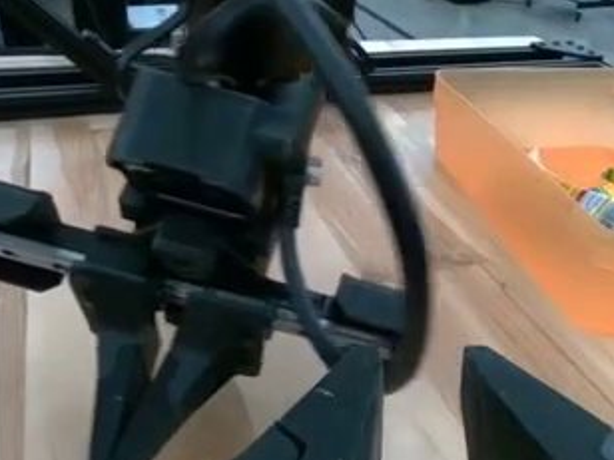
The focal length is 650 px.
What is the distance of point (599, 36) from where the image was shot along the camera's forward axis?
4251 mm

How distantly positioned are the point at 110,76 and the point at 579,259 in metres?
0.407

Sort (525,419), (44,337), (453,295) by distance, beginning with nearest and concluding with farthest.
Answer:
(525,419) < (44,337) < (453,295)

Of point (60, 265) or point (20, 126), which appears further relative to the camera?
point (20, 126)

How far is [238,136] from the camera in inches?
8.40

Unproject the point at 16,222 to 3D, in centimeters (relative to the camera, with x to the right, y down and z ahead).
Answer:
(-10.4, -0.2, 24.4)

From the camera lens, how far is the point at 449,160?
50.0 centimetres

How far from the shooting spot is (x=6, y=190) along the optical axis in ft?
0.822

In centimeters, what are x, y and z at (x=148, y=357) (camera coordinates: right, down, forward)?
(-5.8, 4.8, 24.4)

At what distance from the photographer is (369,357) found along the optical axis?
98 mm

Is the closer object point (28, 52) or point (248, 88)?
point (248, 88)

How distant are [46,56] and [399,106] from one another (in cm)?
33.8

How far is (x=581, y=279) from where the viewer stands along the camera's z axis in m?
0.331

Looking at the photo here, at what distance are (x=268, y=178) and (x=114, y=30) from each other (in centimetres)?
86.1

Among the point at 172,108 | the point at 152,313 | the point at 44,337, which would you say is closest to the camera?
the point at 172,108

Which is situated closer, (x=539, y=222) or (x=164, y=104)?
(x=164, y=104)

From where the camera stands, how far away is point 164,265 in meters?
0.245

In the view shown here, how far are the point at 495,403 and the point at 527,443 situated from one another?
11 millimetres

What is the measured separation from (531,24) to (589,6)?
0.757 meters

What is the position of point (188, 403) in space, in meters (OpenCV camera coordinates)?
(-0.042, 0.063, 0.235)

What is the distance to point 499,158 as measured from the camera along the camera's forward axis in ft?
1.351

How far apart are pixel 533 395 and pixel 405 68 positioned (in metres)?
0.628

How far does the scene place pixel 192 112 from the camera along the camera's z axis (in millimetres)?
215
